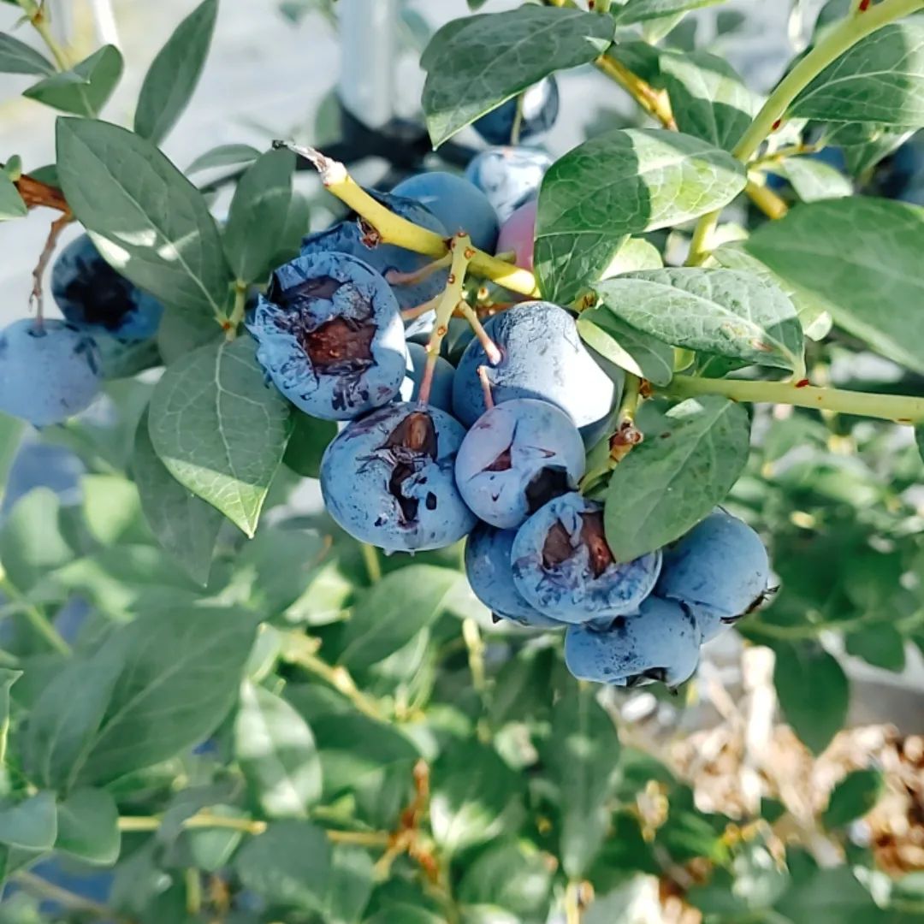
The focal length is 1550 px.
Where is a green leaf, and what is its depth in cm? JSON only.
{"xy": [709, 313], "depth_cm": 15.8}
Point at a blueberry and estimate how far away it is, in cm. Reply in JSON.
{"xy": [331, 335], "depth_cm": 16.0}
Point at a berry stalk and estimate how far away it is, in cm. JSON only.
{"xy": [404, 227], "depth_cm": 16.1}
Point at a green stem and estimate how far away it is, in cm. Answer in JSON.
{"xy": [235, 310], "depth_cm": 20.0}
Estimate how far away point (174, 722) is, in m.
0.23
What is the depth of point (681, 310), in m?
0.16
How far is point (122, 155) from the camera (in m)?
0.18
